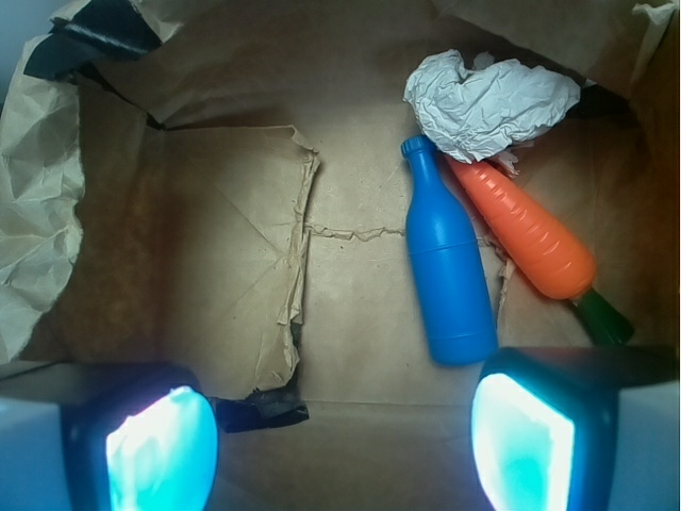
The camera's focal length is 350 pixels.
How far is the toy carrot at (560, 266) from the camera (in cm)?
16.8
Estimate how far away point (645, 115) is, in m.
0.12
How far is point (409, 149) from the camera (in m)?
0.17
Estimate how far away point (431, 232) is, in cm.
16.1
